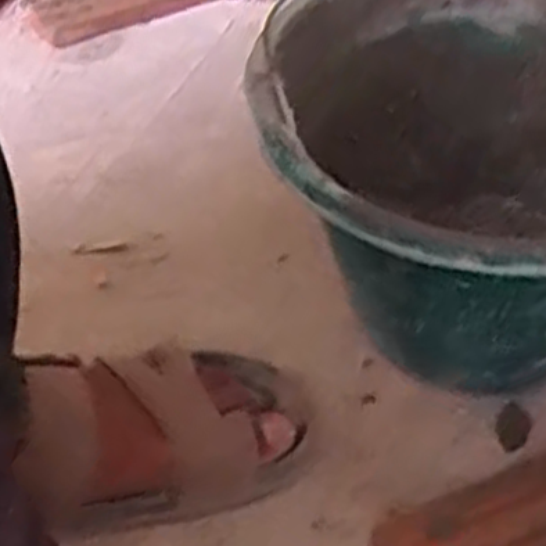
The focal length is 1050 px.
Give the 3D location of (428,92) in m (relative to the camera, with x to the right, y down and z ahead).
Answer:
(0.095, -0.110, 0.631)

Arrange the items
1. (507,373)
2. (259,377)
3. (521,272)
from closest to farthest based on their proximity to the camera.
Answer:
(521,272) < (507,373) < (259,377)

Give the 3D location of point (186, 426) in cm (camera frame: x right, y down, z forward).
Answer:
(-4.5, 8.0, 55.9)

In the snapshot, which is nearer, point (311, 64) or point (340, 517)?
point (340, 517)

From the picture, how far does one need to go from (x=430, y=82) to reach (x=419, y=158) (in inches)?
2.29

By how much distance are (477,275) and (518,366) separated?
0.324 ft

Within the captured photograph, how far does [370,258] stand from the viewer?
1.726ft

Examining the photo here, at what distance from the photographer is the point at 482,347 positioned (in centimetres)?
53.3

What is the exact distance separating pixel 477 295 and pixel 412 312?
5.8 cm

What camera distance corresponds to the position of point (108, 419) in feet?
1.825

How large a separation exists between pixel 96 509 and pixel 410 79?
0.307m

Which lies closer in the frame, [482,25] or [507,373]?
[507,373]

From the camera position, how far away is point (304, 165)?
495 millimetres

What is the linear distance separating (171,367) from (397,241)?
0.571ft

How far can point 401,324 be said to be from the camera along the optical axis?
560 mm

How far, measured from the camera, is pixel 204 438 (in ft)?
1.826

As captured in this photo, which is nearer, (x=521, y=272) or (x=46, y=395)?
(x=521, y=272)

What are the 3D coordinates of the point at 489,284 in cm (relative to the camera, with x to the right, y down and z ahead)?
(9.9, 0.5, 47.4)

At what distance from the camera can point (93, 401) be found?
558 millimetres

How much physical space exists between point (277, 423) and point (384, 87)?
0.221 meters

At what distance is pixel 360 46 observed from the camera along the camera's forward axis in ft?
2.081

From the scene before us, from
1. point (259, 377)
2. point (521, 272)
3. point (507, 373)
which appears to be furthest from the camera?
point (259, 377)

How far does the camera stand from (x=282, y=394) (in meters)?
0.607
